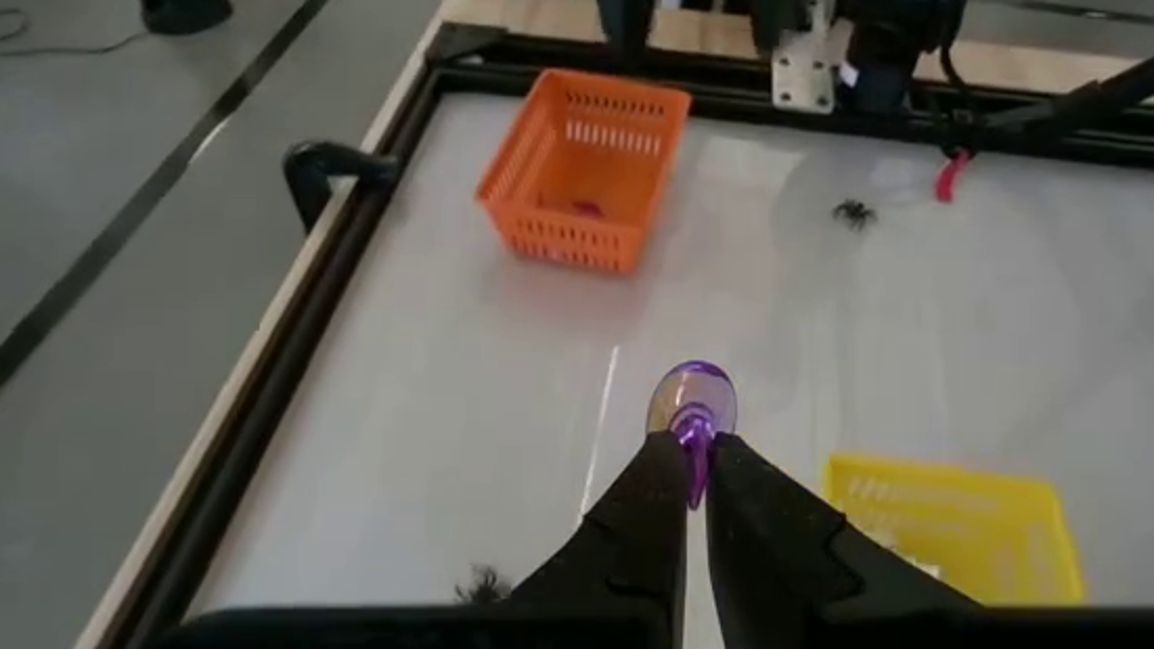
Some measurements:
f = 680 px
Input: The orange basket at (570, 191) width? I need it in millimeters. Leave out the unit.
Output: 119
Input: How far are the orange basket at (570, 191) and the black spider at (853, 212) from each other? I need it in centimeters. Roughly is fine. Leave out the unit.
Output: 21
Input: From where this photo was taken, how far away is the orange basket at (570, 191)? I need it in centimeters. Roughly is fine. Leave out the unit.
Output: 50
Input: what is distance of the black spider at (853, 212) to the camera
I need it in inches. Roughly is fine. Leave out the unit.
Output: 20
